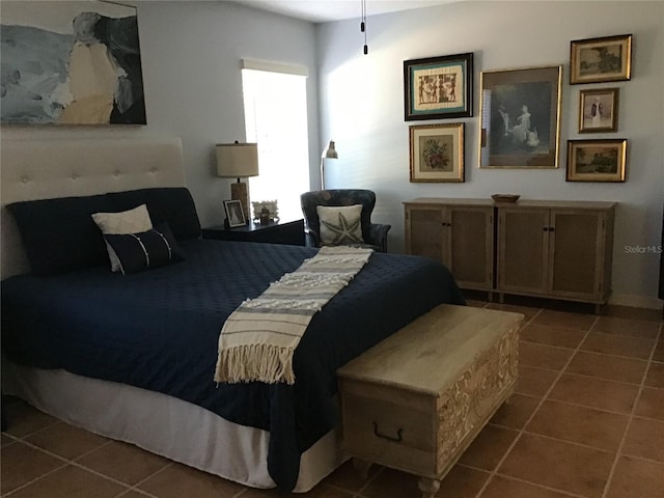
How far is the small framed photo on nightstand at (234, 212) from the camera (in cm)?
447.7
